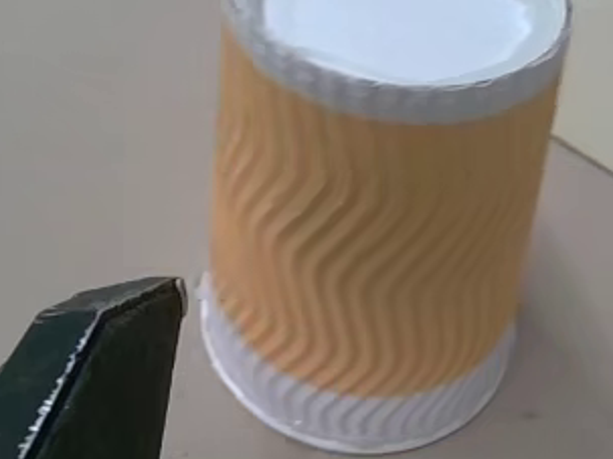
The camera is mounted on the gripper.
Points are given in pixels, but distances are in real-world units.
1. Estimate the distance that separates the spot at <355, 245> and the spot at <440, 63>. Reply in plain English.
roughly 1.3 inches
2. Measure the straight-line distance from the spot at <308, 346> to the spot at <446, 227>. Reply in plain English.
Best guess: 1.4 inches.
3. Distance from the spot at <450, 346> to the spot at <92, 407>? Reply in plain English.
Roughly 3.6 inches in a straight line.
